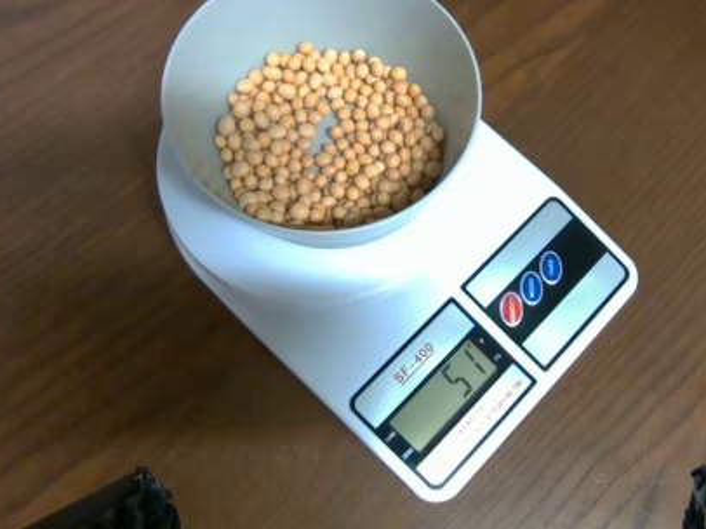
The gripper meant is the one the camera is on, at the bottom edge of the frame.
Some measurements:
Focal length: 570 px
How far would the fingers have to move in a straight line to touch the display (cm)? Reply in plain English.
Something like 15.9 cm.
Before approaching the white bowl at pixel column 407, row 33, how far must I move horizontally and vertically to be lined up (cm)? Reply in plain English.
Just 1.1 cm to the left and 7.4 cm up.
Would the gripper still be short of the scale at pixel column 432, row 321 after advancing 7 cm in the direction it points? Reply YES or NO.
YES
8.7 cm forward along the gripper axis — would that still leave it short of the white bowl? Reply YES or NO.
YES
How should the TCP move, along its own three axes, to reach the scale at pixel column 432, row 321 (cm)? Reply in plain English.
Measured from the fingertips in the tool frame, the scale at pixel column 432, row 321 lies 0.1 cm to the left, 4.4 cm down and 15.9 cm forward.
